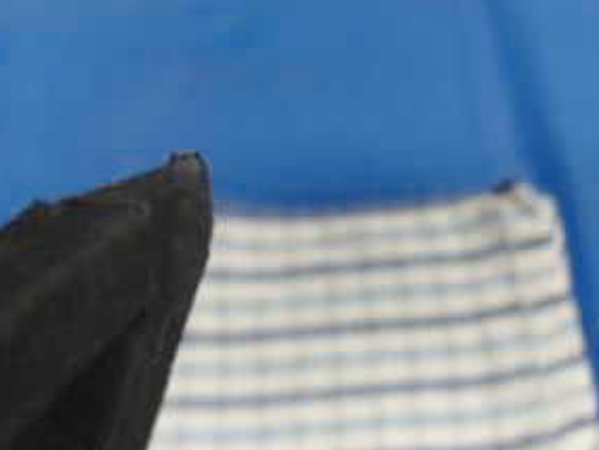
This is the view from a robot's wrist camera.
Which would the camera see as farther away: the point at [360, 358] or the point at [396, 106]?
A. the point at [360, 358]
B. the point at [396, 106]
B. the point at [396, 106]

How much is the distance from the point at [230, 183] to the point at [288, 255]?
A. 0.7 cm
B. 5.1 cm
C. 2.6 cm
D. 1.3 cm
B. 5.1 cm

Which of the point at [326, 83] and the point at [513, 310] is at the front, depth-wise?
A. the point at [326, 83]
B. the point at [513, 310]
B. the point at [513, 310]

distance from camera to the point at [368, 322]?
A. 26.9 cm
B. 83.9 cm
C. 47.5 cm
C. 47.5 cm

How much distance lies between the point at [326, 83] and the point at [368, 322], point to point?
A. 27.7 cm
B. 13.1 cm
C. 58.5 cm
B. 13.1 cm

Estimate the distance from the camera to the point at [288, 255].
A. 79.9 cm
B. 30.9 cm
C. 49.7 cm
C. 49.7 cm

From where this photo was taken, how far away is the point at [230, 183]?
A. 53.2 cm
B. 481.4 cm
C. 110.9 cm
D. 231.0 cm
A. 53.2 cm

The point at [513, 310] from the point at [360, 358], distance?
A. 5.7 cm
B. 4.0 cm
A. 5.7 cm

